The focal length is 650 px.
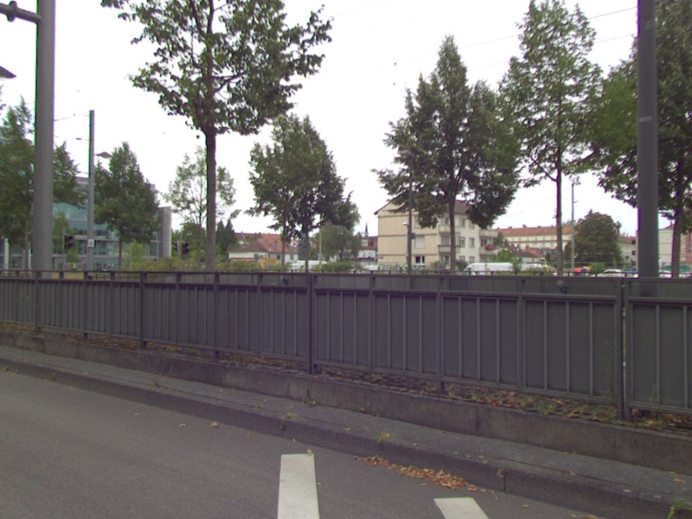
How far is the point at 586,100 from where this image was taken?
15.0m

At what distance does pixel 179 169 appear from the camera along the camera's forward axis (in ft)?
140

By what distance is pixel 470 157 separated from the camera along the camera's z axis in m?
31.7

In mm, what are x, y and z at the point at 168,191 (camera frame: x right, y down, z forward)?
(-12460, -4586, 45012)

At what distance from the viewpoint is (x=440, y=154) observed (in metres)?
30.6

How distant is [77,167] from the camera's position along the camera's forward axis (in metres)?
38.3

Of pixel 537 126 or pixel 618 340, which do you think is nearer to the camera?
pixel 618 340

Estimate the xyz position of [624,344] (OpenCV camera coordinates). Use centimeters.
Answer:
(185, 55, 444)

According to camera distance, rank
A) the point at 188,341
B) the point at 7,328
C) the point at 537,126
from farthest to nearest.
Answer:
1. the point at 537,126
2. the point at 7,328
3. the point at 188,341

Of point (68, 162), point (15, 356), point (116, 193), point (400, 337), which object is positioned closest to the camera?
point (400, 337)

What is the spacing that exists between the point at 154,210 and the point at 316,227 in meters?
19.1

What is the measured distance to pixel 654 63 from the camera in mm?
4533

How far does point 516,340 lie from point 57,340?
22.7ft

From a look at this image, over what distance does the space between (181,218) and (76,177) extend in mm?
11243

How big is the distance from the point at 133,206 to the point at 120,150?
16.1 ft

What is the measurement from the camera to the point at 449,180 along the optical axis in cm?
3199

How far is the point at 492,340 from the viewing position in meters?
5.09

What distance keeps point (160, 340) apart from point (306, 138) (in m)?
16.3

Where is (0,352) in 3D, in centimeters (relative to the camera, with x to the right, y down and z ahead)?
(-518, 136, 957)

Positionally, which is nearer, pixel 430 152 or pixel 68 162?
pixel 430 152

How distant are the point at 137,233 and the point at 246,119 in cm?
4398

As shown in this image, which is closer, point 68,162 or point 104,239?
point 68,162

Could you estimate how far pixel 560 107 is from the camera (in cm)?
1534
